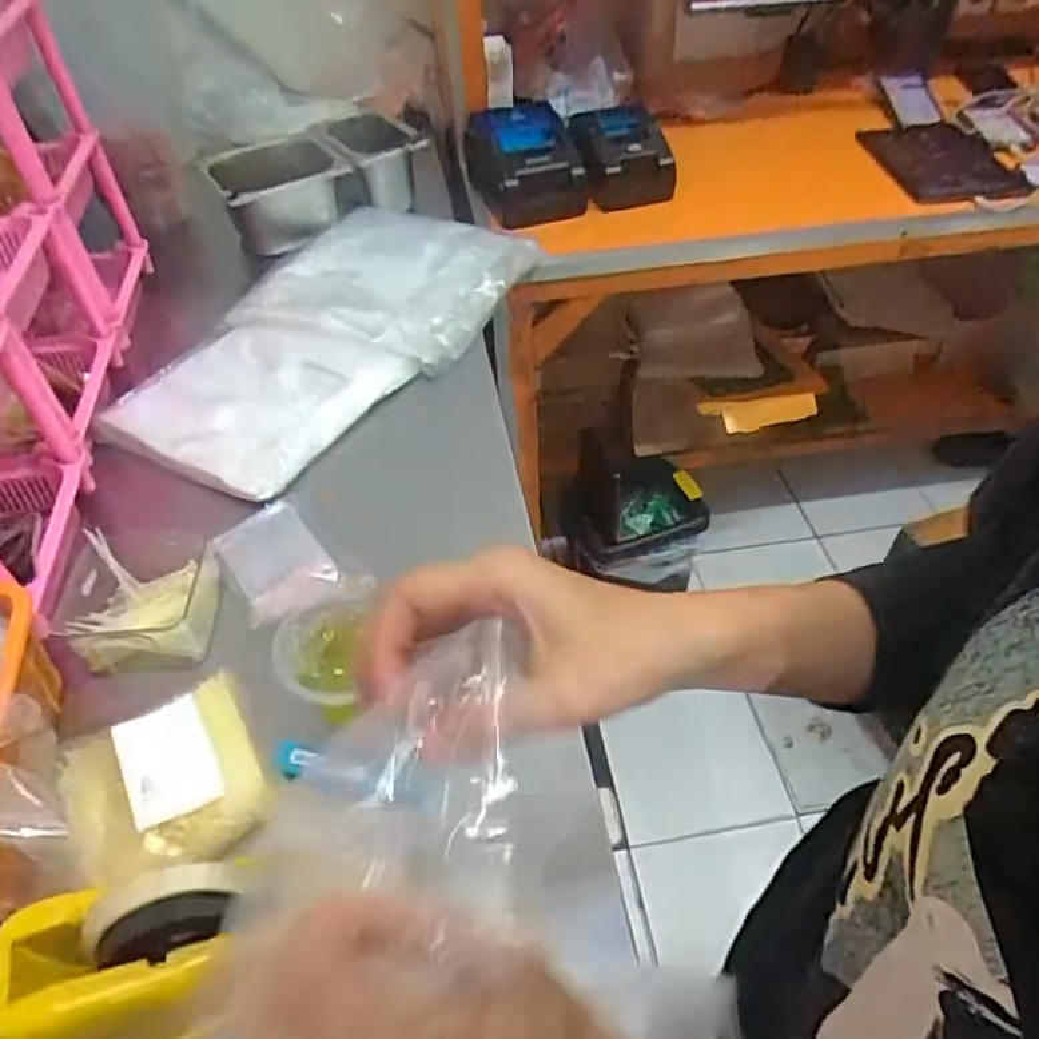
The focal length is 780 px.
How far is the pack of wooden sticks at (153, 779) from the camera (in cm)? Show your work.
Edges: (70, 850), (270, 775)
Actual size ≈ 14.3 cm
Size in pixels = √((270 − 70)² + (850 − 775)²) = 214 px
Distance = focal length × actual size ÷ size in pixels = 780 × 14.3 ÷ 214 = 52.1 cm
